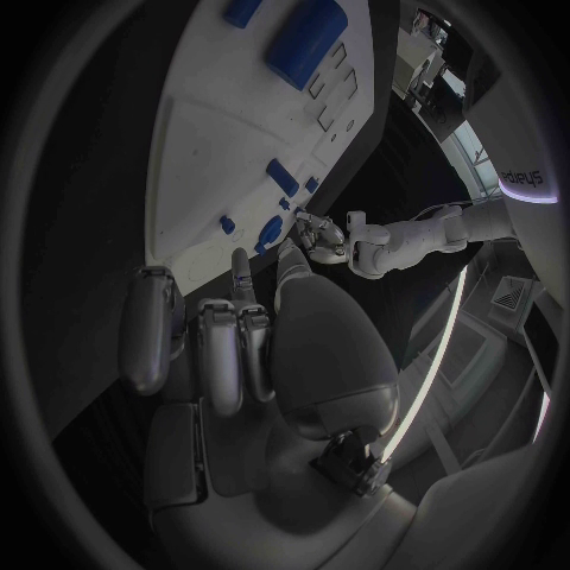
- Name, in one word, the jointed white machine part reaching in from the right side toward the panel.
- Arm
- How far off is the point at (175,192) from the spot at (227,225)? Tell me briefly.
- Roughly 6.8 centimeters.
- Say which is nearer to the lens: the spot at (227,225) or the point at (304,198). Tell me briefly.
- The spot at (227,225).
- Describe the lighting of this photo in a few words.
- Dim, with dark edges
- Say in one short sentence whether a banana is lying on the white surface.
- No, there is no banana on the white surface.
